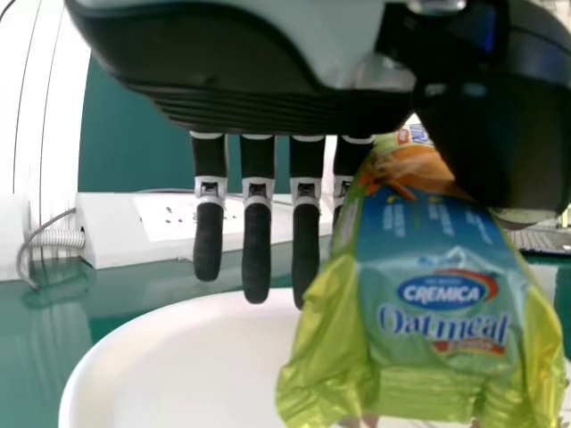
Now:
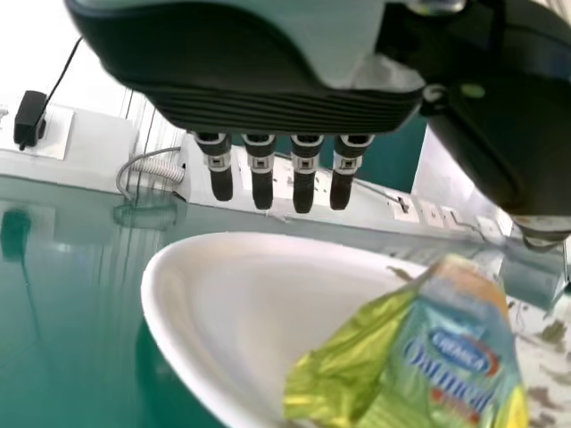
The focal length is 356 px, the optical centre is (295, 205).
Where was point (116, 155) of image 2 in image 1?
[11, 238]
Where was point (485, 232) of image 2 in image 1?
hidden
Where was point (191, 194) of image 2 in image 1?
[96, 260]
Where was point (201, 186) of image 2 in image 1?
[105, 248]
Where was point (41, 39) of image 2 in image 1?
out of view
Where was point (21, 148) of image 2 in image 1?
out of view
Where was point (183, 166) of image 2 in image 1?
[81, 229]
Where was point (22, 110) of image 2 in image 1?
out of view
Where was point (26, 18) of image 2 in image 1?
out of view
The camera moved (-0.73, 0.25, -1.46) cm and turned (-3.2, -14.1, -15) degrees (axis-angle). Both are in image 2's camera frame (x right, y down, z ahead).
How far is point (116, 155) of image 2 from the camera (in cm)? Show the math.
In image 1: (11, 238)
Lens distortion: too large to triangulate
Estimated depth ≈ 39.5 cm
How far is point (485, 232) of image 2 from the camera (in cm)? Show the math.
In image 1: hidden, so can't triangulate
Estimated depth ≈ 99.9 cm
